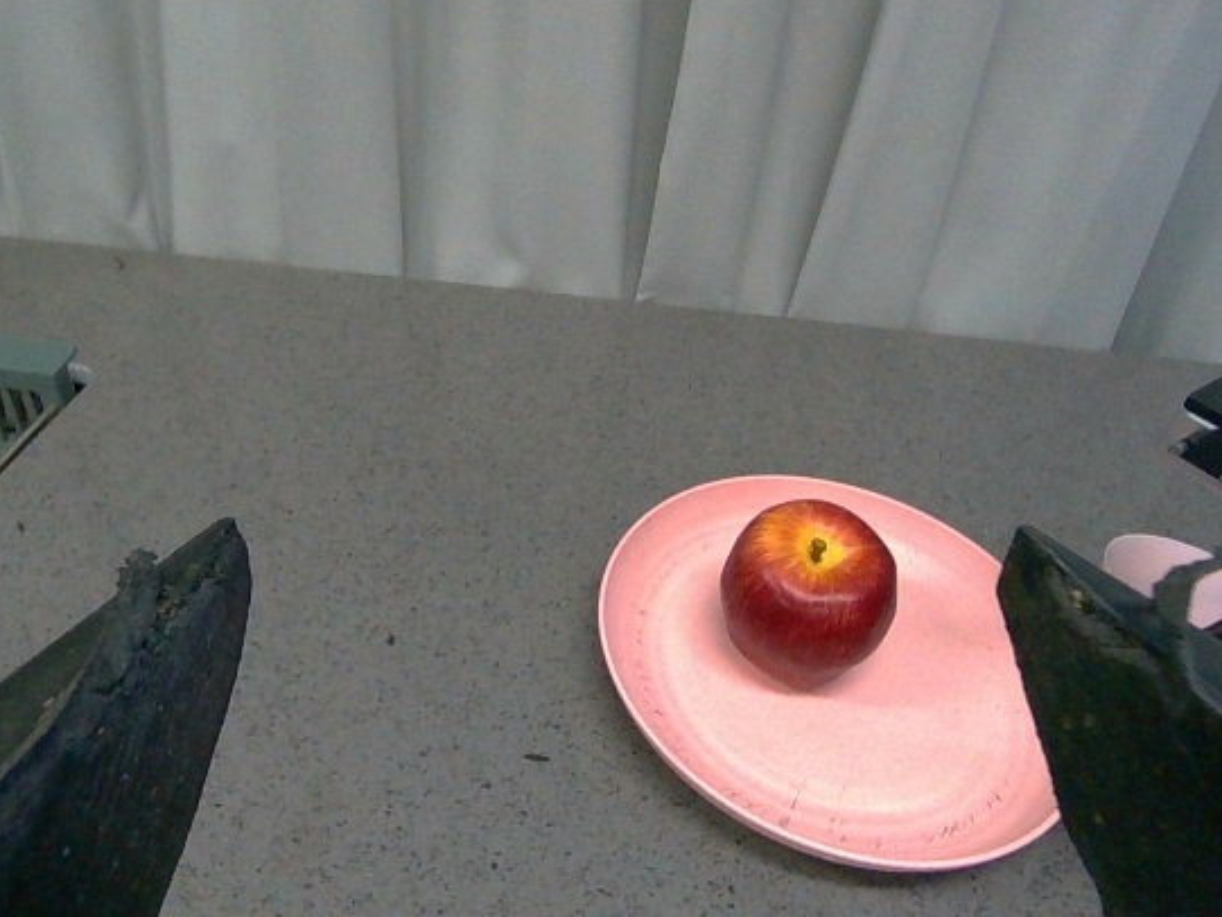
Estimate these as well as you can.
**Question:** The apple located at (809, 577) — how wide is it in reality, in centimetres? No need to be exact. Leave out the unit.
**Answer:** 8

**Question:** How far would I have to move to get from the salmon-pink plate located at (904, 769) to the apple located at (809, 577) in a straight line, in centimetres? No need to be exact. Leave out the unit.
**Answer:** 9

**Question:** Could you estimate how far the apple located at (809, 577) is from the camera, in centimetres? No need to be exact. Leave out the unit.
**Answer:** 40

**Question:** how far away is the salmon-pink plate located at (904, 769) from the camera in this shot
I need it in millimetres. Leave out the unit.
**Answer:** 395

